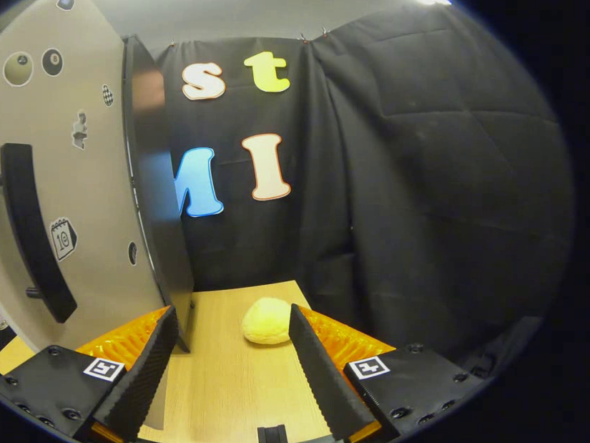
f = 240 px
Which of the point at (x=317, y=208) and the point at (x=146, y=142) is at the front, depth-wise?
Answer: the point at (x=146, y=142)
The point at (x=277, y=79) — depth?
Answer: around 86.8 cm
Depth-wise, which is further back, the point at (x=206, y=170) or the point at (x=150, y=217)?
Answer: the point at (x=206, y=170)
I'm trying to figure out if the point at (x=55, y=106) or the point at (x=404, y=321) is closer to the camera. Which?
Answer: the point at (x=55, y=106)
